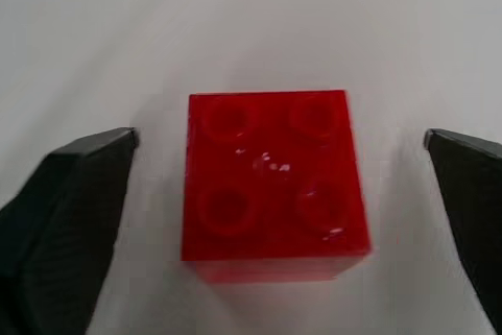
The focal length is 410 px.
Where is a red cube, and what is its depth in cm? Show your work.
Location: (273, 185)
Edges: (184, 189), (360, 184)
Apparent span = √((360 − 184)² + (189 − 184)²) = 176 px
Real span ≈ 3.3 cm
Depth = focal length × real span / apparent span = 410 × 3.3 / 176 = 7.7 cm
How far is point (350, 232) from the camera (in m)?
0.07
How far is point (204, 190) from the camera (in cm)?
7.6
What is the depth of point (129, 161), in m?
0.09
